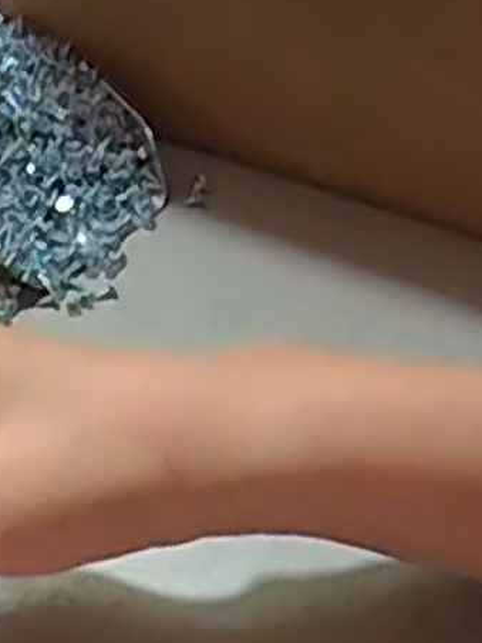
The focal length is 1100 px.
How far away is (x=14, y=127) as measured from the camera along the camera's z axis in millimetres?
464

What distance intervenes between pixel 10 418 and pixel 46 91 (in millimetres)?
258

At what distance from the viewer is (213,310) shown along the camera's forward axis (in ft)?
1.406

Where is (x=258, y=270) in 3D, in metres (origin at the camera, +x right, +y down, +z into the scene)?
(0.007, -0.020, 0.440)

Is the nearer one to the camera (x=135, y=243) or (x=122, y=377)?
(x=122, y=377)

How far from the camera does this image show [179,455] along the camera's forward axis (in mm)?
251

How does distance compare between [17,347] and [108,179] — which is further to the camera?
[108,179]

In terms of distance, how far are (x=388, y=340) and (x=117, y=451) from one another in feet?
0.630

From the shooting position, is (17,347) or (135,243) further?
(135,243)

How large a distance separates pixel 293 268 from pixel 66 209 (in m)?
0.100

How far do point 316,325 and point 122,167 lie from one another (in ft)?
0.379

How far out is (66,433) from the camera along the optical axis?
247mm

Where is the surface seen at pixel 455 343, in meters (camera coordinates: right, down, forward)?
(0.079, 0.008, 0.415)

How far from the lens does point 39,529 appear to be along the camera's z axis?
9.44 inches

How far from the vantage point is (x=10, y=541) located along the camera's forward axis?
0.780ft

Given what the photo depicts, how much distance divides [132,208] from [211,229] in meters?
0.037

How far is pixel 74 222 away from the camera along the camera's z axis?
459mm

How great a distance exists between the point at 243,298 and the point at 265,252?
0.024 m

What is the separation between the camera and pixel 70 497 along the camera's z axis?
24.1cm

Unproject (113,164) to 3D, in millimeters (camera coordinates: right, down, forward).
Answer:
(-55, -68, 472)

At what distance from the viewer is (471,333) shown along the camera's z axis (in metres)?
0.416
